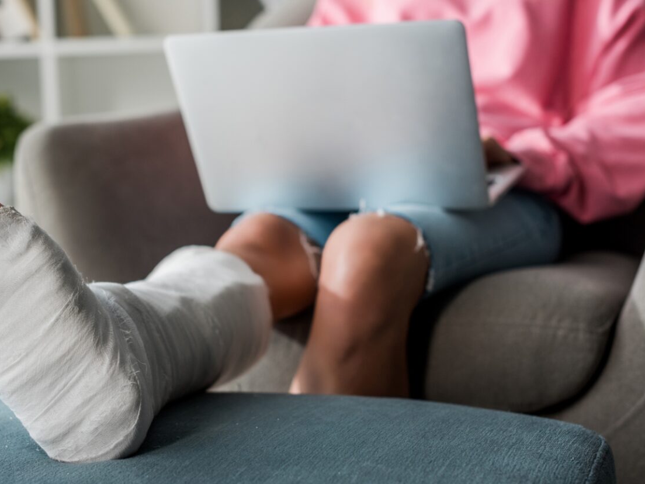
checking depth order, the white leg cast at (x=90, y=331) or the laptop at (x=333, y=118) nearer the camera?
the white leg cast
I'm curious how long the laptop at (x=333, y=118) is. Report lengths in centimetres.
34.1 centimetres
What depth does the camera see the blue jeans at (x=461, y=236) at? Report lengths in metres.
1.421 metres
